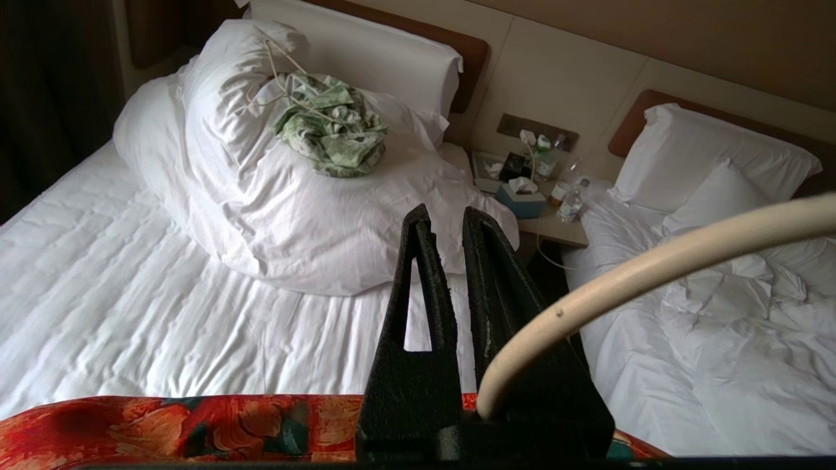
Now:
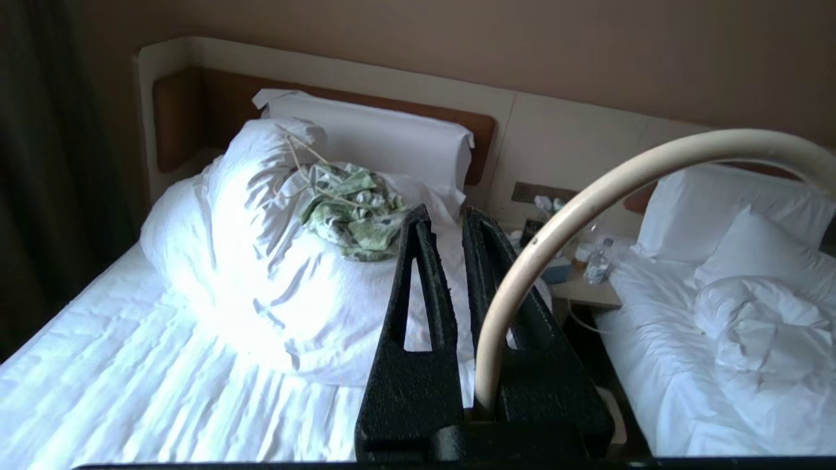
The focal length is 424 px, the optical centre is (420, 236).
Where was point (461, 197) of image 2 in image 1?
[444, 124]
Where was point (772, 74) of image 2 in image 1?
[780, 23]
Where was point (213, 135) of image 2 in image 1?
[192, 33]
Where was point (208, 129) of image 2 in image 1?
[186, 25]
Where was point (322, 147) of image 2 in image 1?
[302, 56]
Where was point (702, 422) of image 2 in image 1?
[638, 353]
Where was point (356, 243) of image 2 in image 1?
[328, 157]
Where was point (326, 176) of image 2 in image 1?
[303, 87]
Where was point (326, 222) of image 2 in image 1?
[299, 134]
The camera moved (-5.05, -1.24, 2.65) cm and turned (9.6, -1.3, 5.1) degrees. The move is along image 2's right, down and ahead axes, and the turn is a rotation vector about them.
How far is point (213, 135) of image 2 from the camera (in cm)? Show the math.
Match in image 1: (192, 33)
Lens distortion: small
With the camera's turn undone = (192, 33) rotated by (-9.6, 1.3, -5.1) degrees = (204, 135)
Shift in x = 204 − 213 = -9 px, too small to triangulate
Estimated depth ≈ 159.9 cm
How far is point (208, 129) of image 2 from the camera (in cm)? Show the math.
Match in image 1: (186, 25)
Lens distortion: small
With the camera's turn undone = (186, 25) rotated by (-9.6, 1.3, -5.1) degrees = (199, 128)
Shift in x = 199 − 208 = -9 px, too small to triangulate
Estimated depth ≈ 158.4 cm
